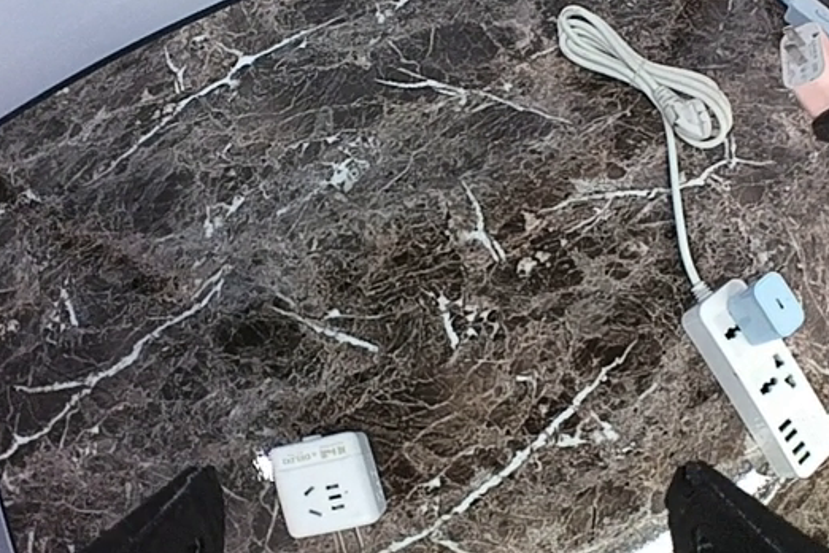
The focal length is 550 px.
From the fingertips, the distance to the white power strip seen at [767, 388] comes to 33.7 centimetres.
For the fingertips to be even with the blue plug, the arm must advance 19.3 centimetres.
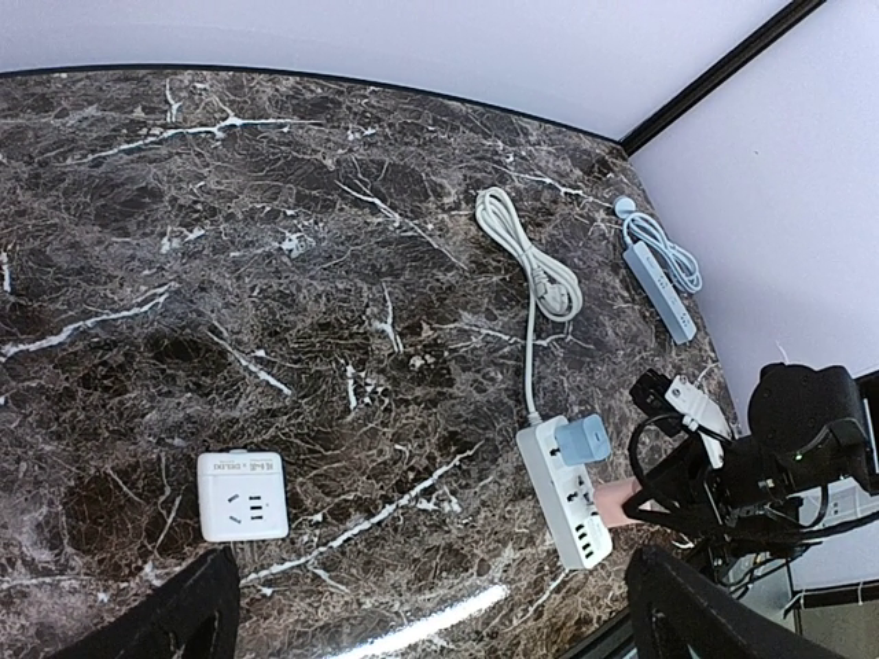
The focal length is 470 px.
From the fingertips, the distance to the plug seen at [242, 497] comes to 21.9 centimetres.
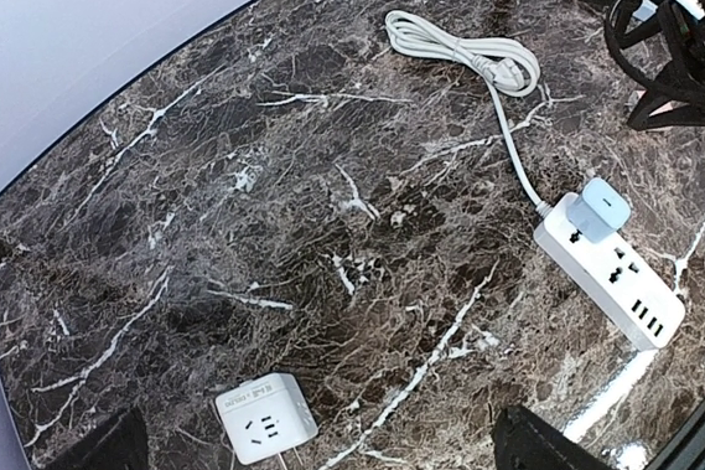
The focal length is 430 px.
From the fingertips, the distance to the white power strip seen at [607, 269] comes to 31.2 centimetres.
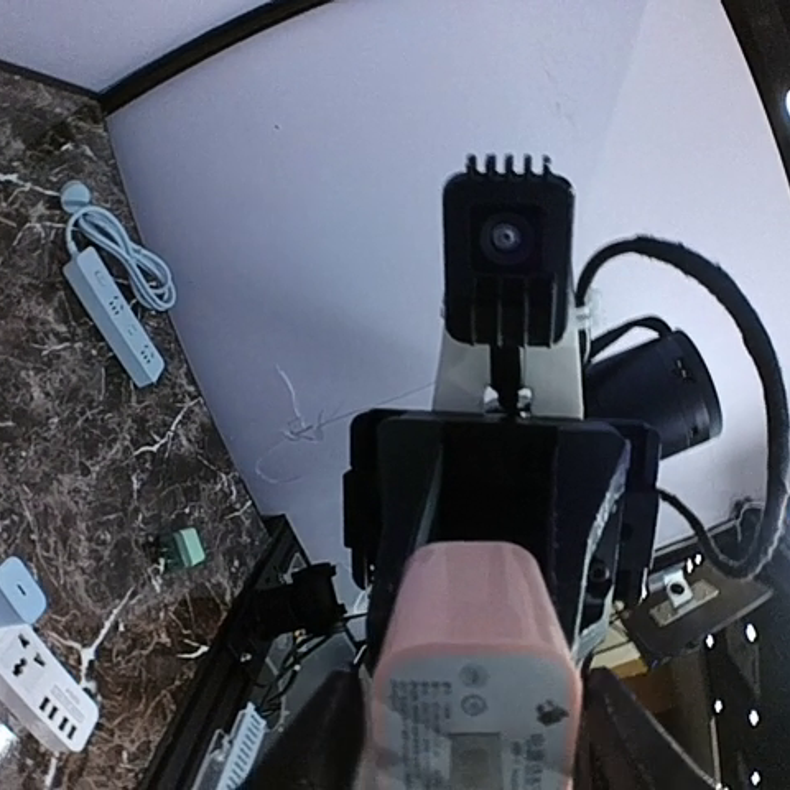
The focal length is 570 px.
From the fingertips, the distance to the white power strip seen at [10, 659] comes to 37.9 centimetres.
